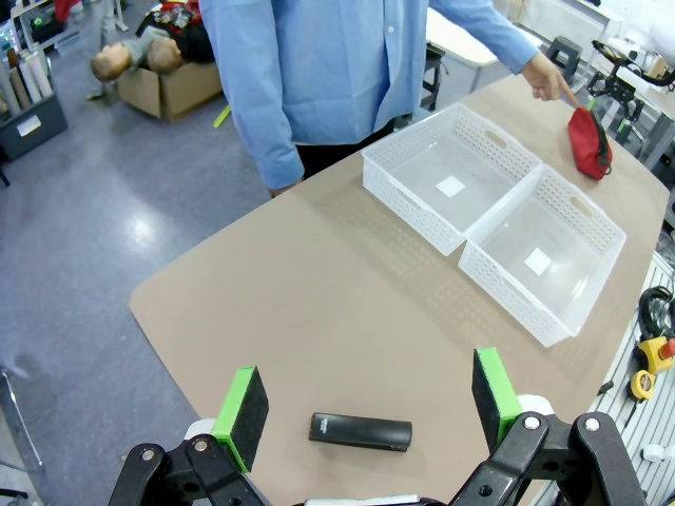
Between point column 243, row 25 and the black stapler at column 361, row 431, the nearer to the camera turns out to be the black stapler at column 361, row 431.
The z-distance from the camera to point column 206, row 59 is 191 centimeters.
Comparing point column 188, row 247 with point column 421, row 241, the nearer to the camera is point column 421, row 241.
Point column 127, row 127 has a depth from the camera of 206 centimeters.
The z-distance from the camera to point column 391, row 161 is 67 centimeters.
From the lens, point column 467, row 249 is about 53 centimeters away.
